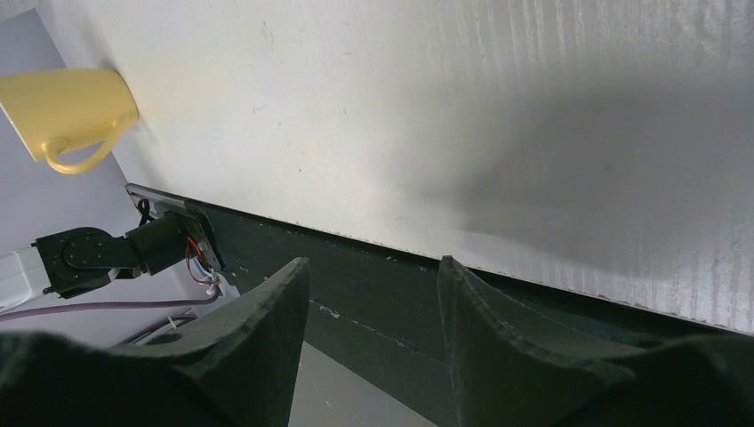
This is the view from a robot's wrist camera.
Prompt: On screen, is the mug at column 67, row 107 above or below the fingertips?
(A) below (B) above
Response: B

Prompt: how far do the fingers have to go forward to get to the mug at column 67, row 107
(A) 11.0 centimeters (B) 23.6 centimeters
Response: B

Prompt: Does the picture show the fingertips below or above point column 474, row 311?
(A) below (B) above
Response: B

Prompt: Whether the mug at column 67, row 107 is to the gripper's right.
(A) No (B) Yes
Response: A

